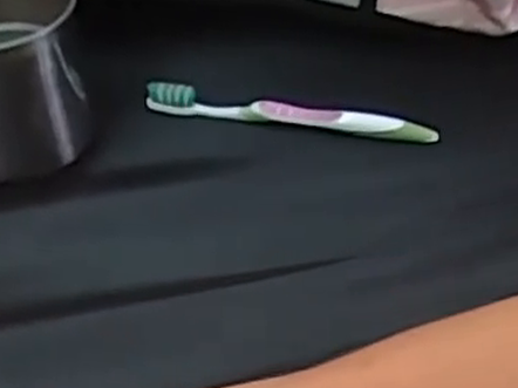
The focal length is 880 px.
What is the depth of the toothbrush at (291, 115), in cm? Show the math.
Opposite edges: (145, 95), (440, 137)
Real span parallel to the image plane ≈ 19.1 cm
Apparent span = √((440 - 145)² + (137 - 95)²) = 298 px
Depth = focal length · real span / apparent span = 880 · 19.1 / 298 = 56.4 cm
